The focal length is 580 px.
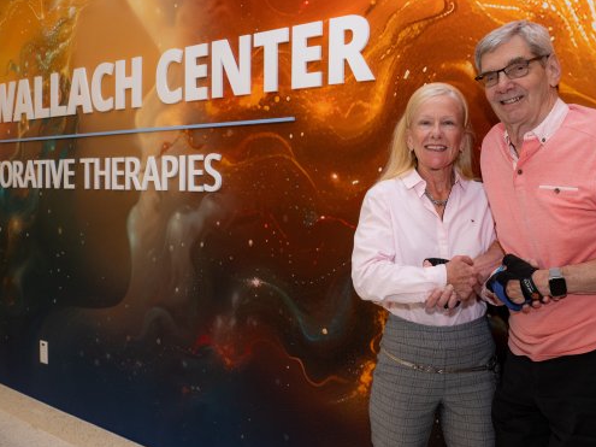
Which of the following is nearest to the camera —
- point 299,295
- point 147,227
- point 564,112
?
point 564,112

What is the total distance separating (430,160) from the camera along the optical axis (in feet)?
5.24

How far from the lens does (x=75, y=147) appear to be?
10.7 feet

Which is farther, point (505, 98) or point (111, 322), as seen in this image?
point (111, 322)

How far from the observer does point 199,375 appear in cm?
278

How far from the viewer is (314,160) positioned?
2252mm

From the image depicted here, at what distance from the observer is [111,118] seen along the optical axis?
120 inches

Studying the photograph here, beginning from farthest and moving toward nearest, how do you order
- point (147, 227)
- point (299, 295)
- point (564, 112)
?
point (147, 227)
point (299, 295)
point (564, 112)

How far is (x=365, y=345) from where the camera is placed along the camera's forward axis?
2178 millimetres

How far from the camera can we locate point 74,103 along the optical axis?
10.6 ft

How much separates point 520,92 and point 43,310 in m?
3.11

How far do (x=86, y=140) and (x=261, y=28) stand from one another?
1.35m

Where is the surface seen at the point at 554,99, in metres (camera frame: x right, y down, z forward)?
(0.62, -0.30, 1.41)

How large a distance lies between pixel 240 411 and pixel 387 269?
137 centimetres

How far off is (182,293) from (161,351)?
350 mm

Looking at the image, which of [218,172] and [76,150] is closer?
[218,172]

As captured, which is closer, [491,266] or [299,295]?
[491,266]

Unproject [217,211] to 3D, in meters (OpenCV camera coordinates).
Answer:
(-0.36, -0.05, 2.61)

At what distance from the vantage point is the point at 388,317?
6.27 ft

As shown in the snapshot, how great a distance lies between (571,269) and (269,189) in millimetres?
1331

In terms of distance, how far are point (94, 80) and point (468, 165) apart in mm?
2173

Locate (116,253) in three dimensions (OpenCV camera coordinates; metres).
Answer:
(-0.96, 0.16, 3.08)

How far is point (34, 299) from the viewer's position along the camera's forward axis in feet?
11.9
